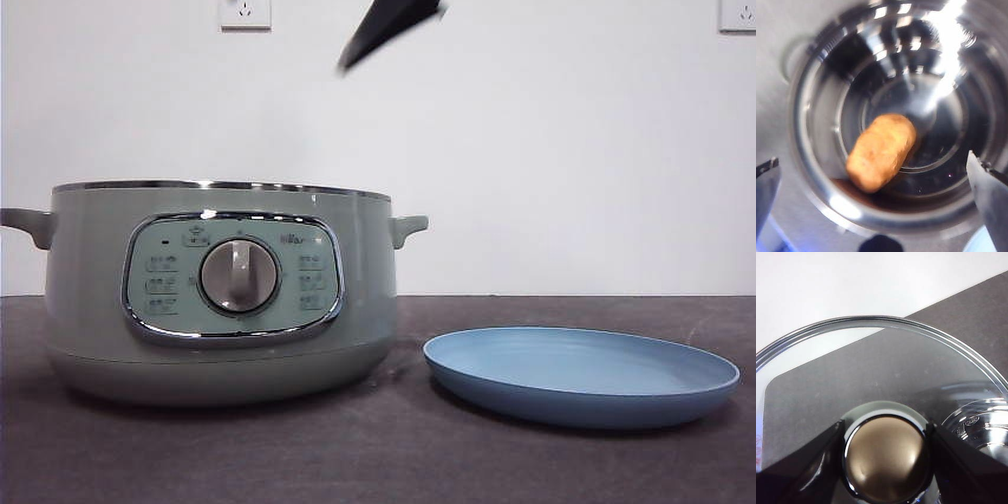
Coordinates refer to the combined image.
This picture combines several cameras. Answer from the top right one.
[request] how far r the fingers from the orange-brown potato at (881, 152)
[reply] Approximately 145 millimetres.
